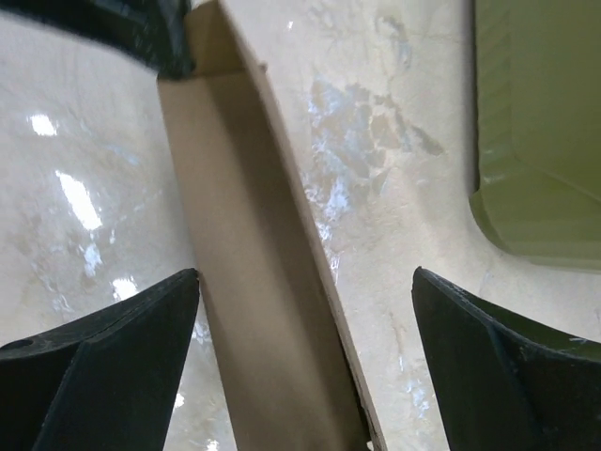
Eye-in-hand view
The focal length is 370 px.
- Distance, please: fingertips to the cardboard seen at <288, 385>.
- ~4.2cm.
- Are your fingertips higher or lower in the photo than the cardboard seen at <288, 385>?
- Higher.
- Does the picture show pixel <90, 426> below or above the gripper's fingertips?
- Below.
